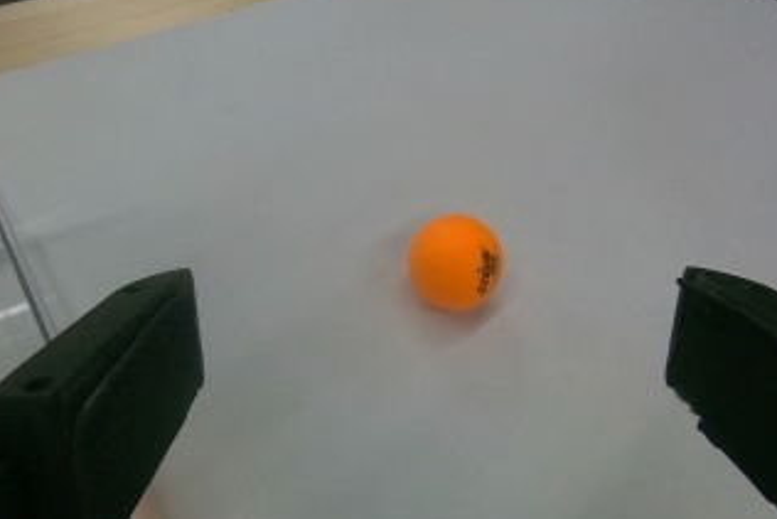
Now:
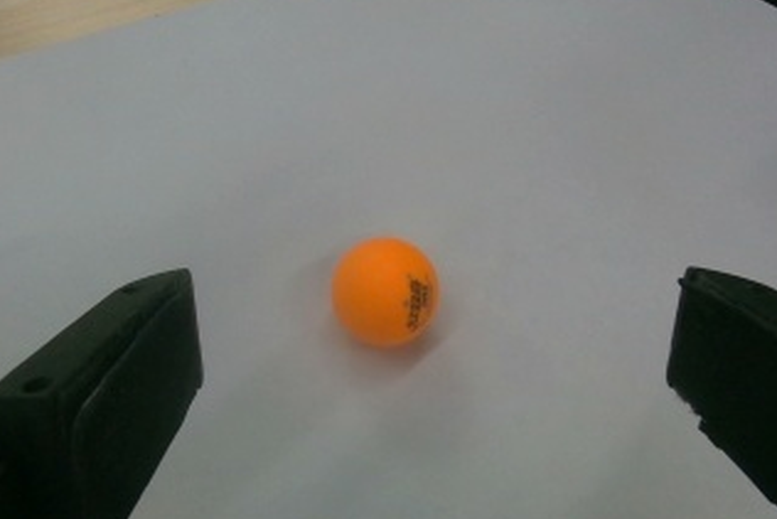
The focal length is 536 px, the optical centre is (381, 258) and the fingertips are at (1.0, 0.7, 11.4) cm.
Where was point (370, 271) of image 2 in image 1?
[442, 243]
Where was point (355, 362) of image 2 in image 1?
[425, 324]
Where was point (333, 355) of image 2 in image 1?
[405, 317]
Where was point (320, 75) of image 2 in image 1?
[383, 69]
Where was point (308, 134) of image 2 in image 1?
[374, 122]
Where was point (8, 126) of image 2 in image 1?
[94, 112]
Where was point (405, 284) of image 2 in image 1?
[477, 254]
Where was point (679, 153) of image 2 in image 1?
[712, 152]
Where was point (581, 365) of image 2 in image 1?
[624, 335]
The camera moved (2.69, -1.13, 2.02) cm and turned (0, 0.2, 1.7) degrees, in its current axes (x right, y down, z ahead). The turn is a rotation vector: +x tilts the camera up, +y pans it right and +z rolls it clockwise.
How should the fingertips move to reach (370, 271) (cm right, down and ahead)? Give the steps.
In image 1: (442, 243)
Lens distortion: small
Without the rotation = (442, 243) rotated by (0, -0.2, -1.7) degrees = (440, 241)
Shift in x = 440 − 370 = 70 px
Pixels from centre = 440 − 381 = 59 px
Depth = (focal length × move right − pixels from centre × move ahead) / shift = (536 × 2.69 − 59 × 2.02) / 70 = (1441.84 − 119.18) / 70 = 1322.66 / 70 = 18.9 cm
Right of the camera = (x − centre x) × depth / focal length = (370 − 381) × 18.9 / 536 = -0.4 cm
Down from the camera = (y − centre y) × depth / focal length = (271 − 258) × 18.9 / 536 = 0.5 cm
Offset = (right, down, depth) − fingertips = (-0.4, 0.5, 18.9) − (1.0, 0.7, 11.4) = (-1.4, -0.2, 7.5) cm
Would closing now pinch that exact spot? no
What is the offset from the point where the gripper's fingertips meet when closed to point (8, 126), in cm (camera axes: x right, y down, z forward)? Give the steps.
In image 1: (94, 112)
Lens distortion: small
Without the rotation = (94, 112) rotated by (0, -0.2, -1.7) degrees = (87, 120)
Shift in x = 87 − 8 = 79 px
Pixels from centre = 87 − 381 = -294 px
Depth = (focal length × move right − pixels from centre × move ahead) / shift = (536 × 2.69 − (-294) × 2.02) / 79 = (1441.84 − (-593.88)) / 79 = 2035.72 / 79 = 25.8 cm
Right of the camera ≈ -18.2 cm
Down from the camera ≈ -6.4 cm
Offset = (right, down, depth) − fingertips = (-18.2, -6.4, 25.8) − (1.0, 0.7, 11.4) = (-19.2, -7.1, 14.4) cm
Would closing now pinch that exact spot? no
